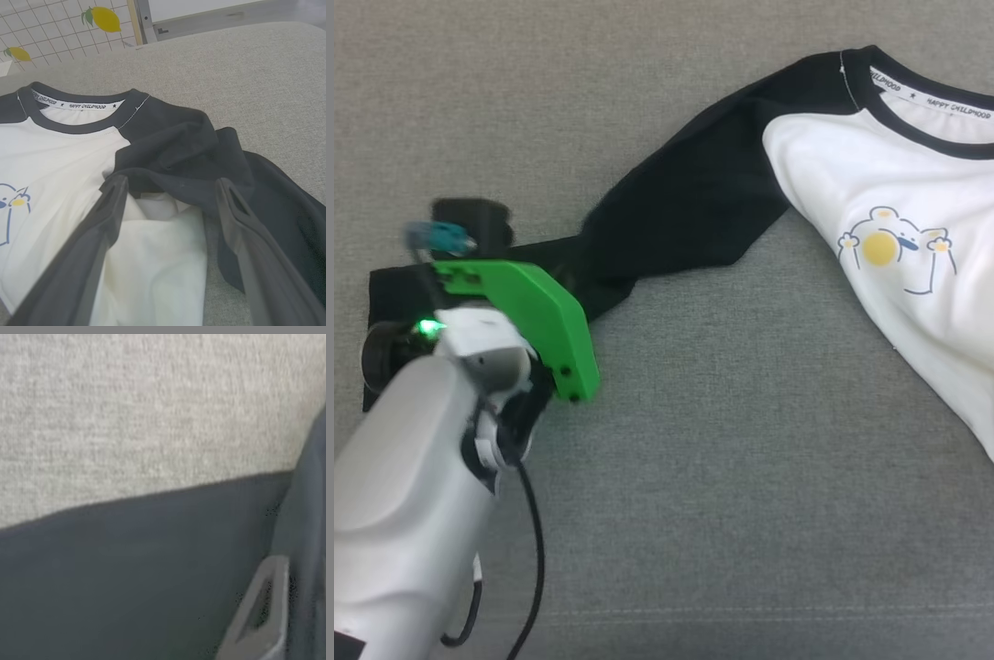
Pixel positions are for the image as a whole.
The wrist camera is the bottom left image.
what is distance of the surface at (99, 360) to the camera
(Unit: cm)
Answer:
The camera is 16.2 centimetres from the surface at (99, 360).
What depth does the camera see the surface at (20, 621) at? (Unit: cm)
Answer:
It's about 12.5 centimetres away.
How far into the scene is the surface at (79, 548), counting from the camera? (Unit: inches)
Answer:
It's roughly 5.2 inches from the lens.
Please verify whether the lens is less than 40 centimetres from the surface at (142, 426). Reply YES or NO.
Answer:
YES.
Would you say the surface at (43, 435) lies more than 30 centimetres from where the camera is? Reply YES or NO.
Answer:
NO.
